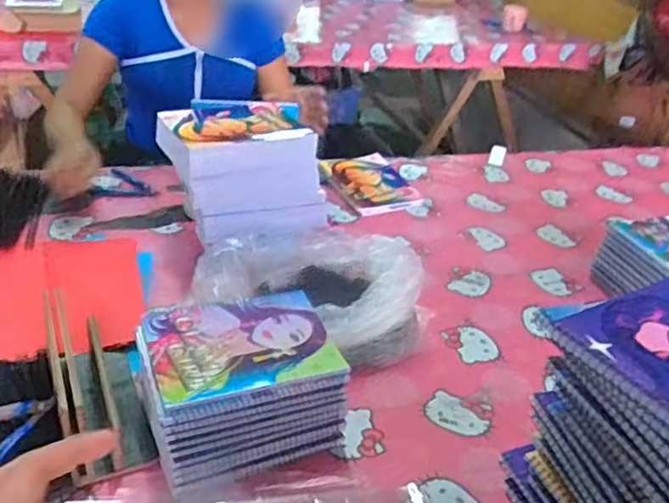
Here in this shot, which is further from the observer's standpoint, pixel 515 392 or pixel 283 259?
pixel 283 259

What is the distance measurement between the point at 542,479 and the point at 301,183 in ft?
2.011

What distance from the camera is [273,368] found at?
0.707 meters

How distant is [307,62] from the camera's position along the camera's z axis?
233.4cm

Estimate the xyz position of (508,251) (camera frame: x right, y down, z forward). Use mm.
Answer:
(314, -1, 1190)

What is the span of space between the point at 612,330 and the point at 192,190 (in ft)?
2.213

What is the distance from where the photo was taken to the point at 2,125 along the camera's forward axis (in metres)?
2.311

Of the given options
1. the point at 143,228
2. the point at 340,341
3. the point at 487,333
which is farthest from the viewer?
the point at 143,228

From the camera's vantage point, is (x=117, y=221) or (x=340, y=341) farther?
(x=117, y=221)

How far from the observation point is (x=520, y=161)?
1.551 metres

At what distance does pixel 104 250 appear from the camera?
1065 mm

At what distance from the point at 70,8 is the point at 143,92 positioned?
2.937 ft

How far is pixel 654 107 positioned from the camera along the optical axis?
7.993 ft

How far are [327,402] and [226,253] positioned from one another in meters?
0.312

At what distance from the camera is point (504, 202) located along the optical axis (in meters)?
1.365

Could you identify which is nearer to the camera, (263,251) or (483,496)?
(483,496)

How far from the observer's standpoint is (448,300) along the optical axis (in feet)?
3.439

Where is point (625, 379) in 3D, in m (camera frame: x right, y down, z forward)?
(0.178, 0.078, 0.402)

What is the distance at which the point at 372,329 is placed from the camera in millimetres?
864

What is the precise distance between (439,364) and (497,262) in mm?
308

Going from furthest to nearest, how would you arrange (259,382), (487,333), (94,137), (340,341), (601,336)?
(94,137)
(487,333)
(340,341)
(259,382)
(601,336)

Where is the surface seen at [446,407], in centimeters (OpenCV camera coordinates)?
(14.4, 20.1, 84.7)

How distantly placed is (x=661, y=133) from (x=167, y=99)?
6.293 feet
